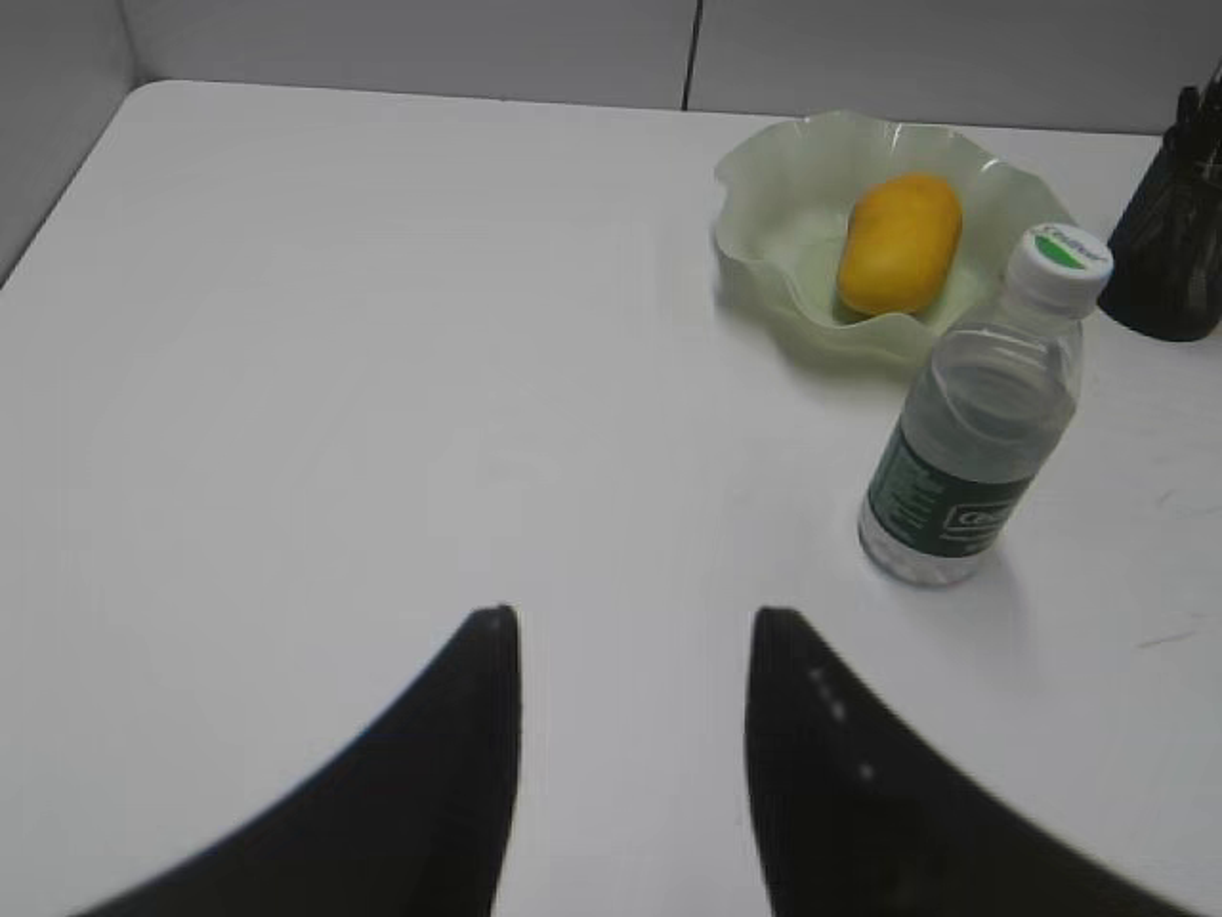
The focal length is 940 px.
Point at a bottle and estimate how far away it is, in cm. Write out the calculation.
Location: (990, 402)
Edge pixels: (926, 365), (1055, 444)
Size in the image = √((1055 − 926)² + (444 − 365)²) = 151 px
Real size ≈ 5.6 cm
Distance = focal length × real size ÷ size in the image = 940 × 5.6 ÷ 151 = 34.9 cm
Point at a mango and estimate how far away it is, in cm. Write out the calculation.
Location: (905, 224)
Edge pixels: (849, 233), (951, 256)
Size in the image = √((951 − 849)² + (256 − 233)²) = 105 px
Real size ≈ 5.8 cm
Distance = focal length × real size ÷ size in the image = 940 × 5.8 ÷ 105 = 51.9 cm
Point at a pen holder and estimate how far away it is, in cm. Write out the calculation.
Location: (1165, 291)
Edge pixels: (1160, 146), (1160, 339)
Size in the image = 339 − 146 = 193 px
Real size ≈ 11.1 cm
Distance = focal length × real size ÷ size in the image = 940 × 11.1 ÷ 193 = 54.1 cm
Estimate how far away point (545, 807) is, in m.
0.347
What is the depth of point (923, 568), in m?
0.415
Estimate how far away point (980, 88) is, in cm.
70.6
